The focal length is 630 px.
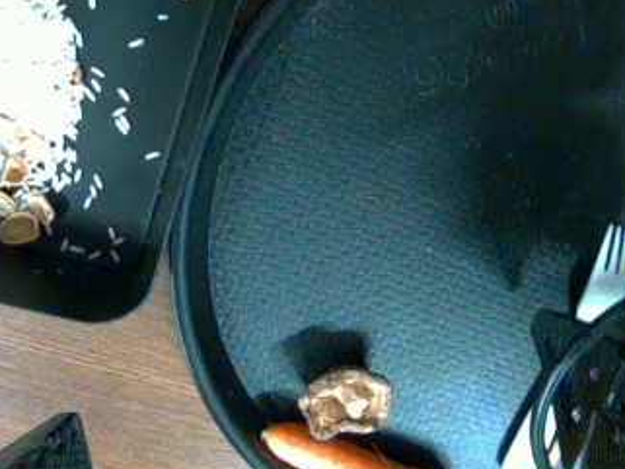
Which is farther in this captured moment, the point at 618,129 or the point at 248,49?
the point at 618,129

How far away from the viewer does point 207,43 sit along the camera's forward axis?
26.8cm

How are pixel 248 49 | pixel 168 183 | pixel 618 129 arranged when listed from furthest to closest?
pixel 618 129 > pixel 168 183 > pixel 248 49

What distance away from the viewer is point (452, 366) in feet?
1.12

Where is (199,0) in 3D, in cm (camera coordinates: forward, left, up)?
(26.4, 4.7, 9.8)

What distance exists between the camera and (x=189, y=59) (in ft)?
0.89

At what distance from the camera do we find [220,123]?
0.27 m

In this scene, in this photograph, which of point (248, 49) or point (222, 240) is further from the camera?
point (222, 240)

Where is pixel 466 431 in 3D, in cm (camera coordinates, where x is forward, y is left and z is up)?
(35.6, -8.7, -11.1)

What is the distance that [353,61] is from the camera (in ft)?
0.92

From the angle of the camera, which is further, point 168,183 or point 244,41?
point 168,183

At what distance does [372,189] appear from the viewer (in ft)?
0.99

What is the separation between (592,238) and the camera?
1.064ft

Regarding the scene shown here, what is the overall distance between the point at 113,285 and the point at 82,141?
0.213 ft

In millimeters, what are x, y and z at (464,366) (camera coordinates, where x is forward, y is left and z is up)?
(342, -83, -72)

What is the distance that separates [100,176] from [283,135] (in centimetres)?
8.3

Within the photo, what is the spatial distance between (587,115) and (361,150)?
113 mm

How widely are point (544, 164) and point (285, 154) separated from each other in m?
0.13

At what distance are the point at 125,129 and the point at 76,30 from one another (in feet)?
0.15

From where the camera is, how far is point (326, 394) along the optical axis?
0.31m

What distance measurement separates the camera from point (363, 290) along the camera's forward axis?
1.047 ft

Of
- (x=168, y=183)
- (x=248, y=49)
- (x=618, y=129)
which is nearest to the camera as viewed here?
(x=248, y=49)

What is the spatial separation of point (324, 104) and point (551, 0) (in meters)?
0.11
